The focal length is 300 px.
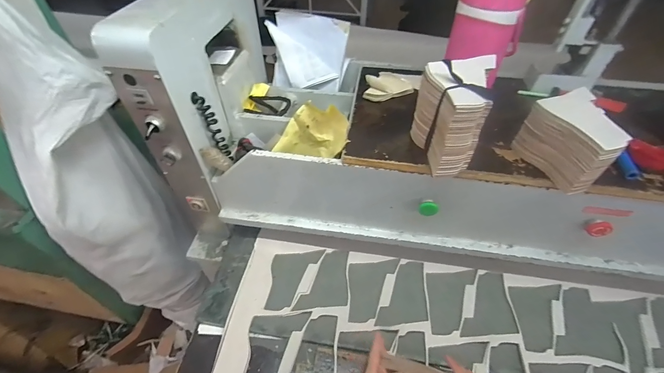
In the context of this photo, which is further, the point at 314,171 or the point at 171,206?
the point at 171,206

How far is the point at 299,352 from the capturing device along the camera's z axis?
65.3 centimetres

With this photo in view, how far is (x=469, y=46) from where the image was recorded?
25.09 inches

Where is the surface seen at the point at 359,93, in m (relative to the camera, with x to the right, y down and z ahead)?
(0.069, -0.237, 0.765)

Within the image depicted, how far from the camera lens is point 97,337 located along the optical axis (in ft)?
5.446

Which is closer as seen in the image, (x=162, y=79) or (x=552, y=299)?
(x=162, y=79)

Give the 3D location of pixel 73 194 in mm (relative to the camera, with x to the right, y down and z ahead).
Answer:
(-724, 22, 844)

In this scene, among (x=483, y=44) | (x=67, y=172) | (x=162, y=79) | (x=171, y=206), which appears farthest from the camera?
(x=171, y=206)

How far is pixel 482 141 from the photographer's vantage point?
23.59 inches

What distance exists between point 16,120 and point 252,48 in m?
0.646

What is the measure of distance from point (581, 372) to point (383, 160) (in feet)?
1.968

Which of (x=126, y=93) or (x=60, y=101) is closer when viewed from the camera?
(x=126, y=93)

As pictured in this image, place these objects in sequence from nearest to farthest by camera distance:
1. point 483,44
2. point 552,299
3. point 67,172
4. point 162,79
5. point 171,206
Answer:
point 162,79 → point 483,44 → point 552,299 → point 67,172 → point 171,206

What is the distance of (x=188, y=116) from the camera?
59.0cm

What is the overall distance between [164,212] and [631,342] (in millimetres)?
1339

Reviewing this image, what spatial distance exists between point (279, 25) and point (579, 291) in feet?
3.425

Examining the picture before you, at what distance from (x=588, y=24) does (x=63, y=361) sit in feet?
8.489

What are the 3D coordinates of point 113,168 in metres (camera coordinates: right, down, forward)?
(-0.665, -0.055, 0.920)

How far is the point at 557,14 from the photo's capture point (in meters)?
0.781

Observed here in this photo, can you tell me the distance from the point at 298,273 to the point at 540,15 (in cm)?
97.7

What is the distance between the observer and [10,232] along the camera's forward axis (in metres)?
0.932

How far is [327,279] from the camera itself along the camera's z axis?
747 millimetres

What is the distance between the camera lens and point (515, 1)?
580 mm
